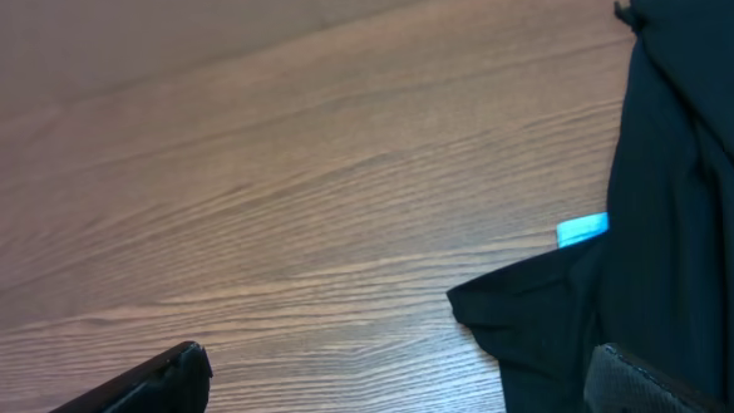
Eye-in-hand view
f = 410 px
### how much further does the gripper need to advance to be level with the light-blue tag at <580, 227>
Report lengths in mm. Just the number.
218

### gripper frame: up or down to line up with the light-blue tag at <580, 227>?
down

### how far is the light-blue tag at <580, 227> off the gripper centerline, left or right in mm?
143 right

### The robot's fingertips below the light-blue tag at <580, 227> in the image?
yes

